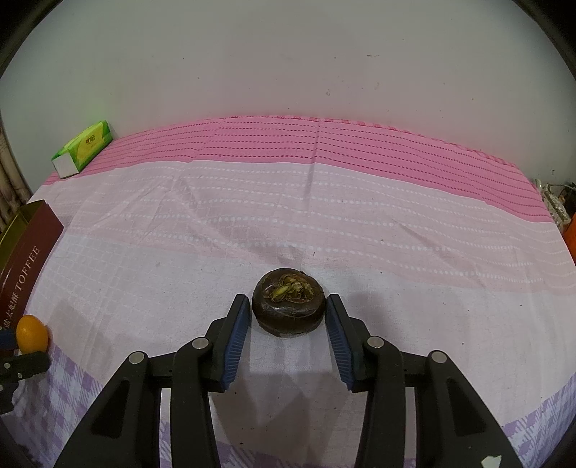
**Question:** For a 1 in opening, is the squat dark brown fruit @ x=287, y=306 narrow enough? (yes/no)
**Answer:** No.

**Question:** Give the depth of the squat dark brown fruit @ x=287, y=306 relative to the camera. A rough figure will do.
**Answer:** About 10 cm.

